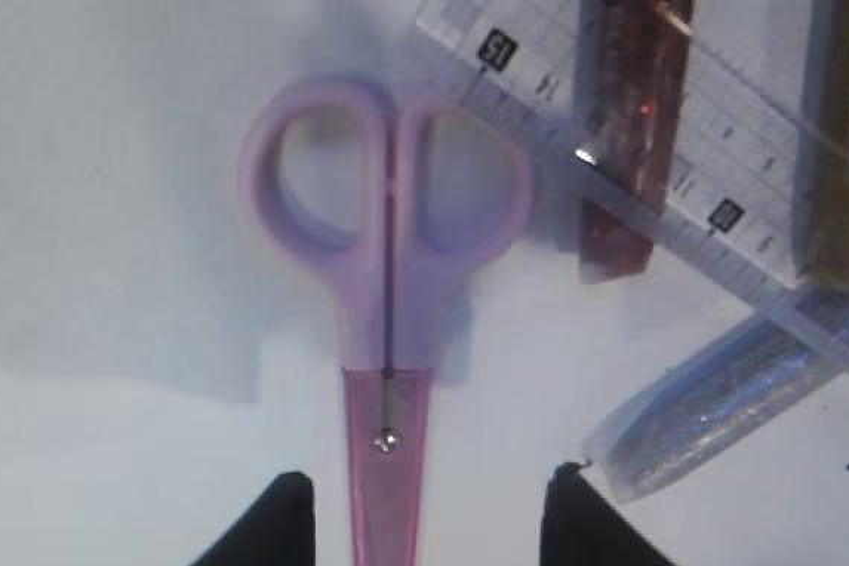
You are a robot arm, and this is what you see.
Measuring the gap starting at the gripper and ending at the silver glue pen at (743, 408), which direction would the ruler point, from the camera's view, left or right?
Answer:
Right.
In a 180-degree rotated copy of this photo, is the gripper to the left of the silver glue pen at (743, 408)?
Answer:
No.
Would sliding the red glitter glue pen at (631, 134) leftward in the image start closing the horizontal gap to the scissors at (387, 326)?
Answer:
Yes.
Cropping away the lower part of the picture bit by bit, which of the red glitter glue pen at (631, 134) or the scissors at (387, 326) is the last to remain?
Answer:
The red glitter glue pen.
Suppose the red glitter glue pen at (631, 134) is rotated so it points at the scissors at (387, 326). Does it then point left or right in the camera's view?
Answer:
Left.
